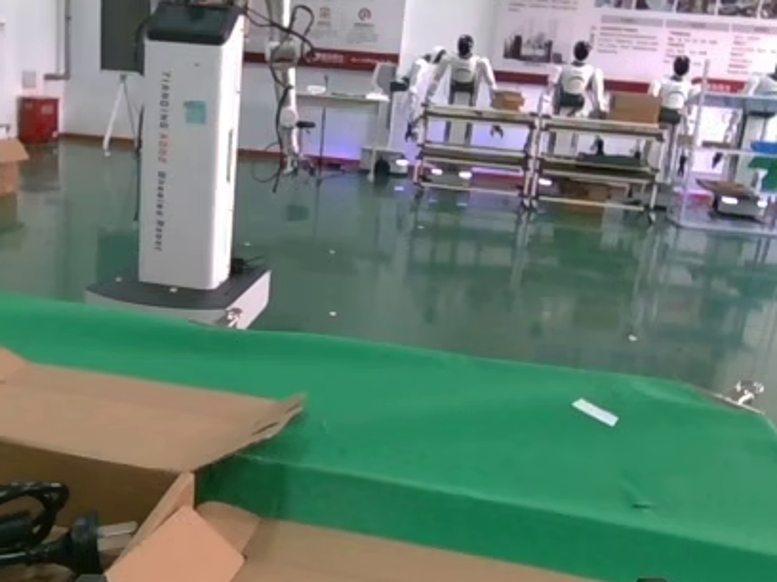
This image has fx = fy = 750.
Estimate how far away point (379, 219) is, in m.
5.126
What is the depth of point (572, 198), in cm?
593.2
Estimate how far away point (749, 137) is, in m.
5.720
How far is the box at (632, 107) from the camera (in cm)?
544.9
